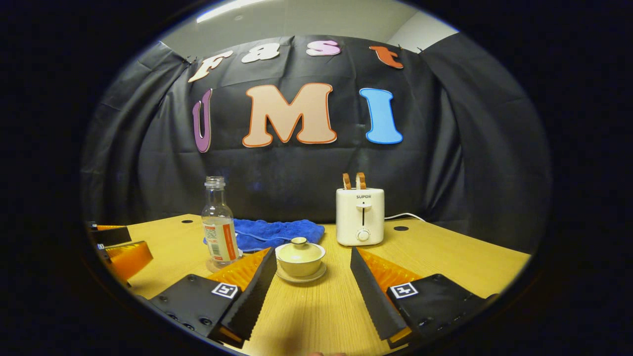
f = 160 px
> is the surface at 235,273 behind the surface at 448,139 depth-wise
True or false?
false
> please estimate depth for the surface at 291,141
23.2 inches
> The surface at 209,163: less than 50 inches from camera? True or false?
true
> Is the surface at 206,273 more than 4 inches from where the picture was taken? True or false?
true
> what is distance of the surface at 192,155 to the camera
23.2 inches
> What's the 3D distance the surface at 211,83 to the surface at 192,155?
18.9 inches
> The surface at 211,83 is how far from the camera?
22.0 inches
